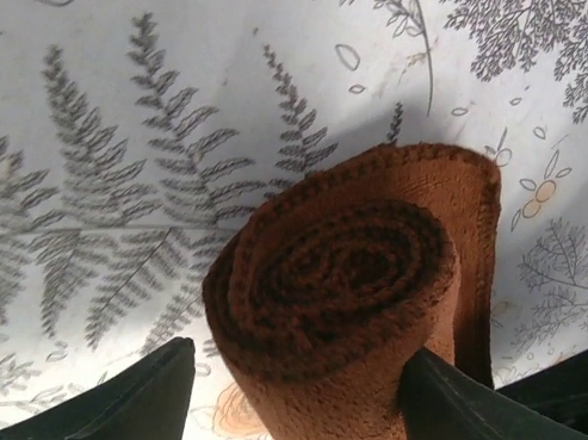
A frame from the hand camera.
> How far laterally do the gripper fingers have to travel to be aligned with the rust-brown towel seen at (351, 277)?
Right 0.6 inches.
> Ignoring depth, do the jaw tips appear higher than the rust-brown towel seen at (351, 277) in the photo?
No.
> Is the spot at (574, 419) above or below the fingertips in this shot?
Below.
